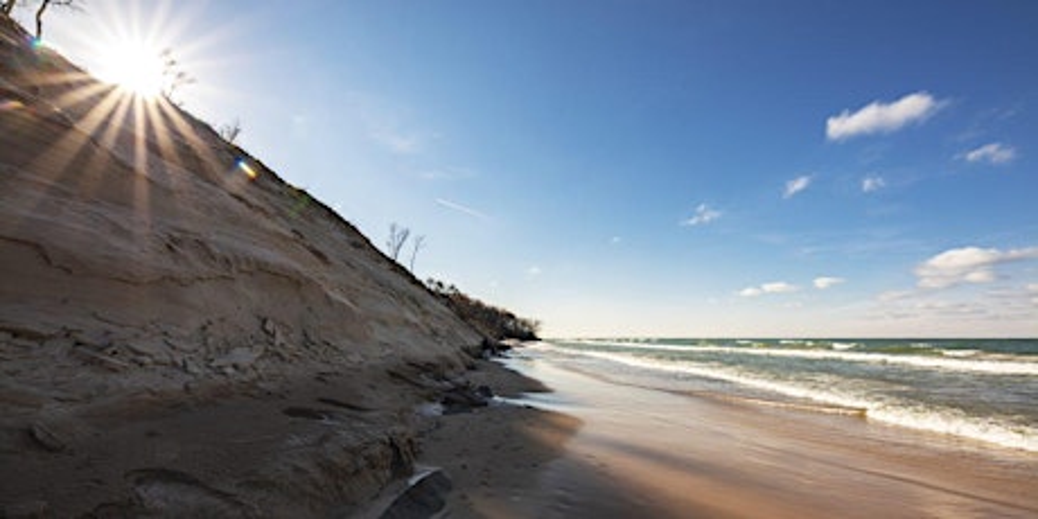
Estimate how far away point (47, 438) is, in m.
3.33
